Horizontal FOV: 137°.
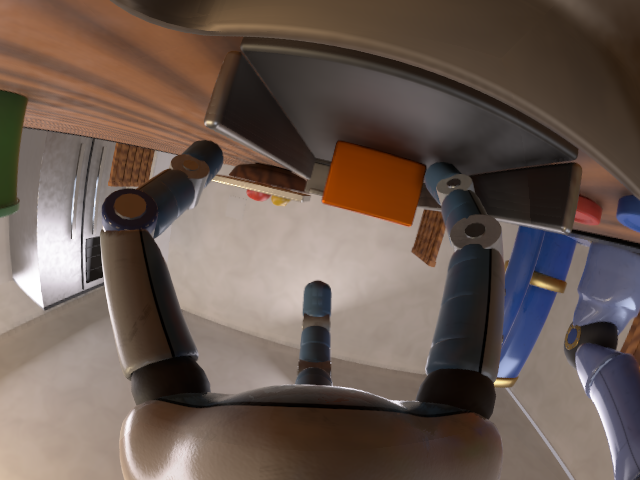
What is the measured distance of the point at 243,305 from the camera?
151.18 inches

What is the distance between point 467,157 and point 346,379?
12.602ft

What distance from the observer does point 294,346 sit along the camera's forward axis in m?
3.882

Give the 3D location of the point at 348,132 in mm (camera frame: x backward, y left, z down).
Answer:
(-120, -14, -51)

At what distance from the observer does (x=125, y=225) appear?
59mm

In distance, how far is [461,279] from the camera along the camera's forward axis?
6.4 centimetres

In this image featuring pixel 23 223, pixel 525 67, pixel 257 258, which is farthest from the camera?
pixel 257 258

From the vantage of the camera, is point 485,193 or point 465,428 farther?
point 485,193

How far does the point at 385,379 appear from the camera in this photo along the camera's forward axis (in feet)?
11.587

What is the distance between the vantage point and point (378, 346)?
3777 mm

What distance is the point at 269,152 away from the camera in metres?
0.104

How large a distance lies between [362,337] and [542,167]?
13.203 feet

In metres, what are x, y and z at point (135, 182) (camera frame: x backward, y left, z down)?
(-1.400, 1.172, -0.365)

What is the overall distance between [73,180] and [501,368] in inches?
108.54

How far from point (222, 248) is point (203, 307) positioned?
1.064 meters

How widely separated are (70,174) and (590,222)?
2.607 m

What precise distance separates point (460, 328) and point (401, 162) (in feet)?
0.322

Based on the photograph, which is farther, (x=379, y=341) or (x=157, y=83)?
(x=379, y=341)

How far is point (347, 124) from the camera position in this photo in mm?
107

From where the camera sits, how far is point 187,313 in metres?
3.898

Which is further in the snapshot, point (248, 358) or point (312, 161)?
point (248, 358)

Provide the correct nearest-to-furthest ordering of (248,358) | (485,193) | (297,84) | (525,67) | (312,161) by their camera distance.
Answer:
(525,67) → (297,84) → (485,193) → (312,161) → (248,358)

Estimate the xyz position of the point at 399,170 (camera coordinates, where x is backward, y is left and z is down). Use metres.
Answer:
(-0.131, -0.041, -0.036)
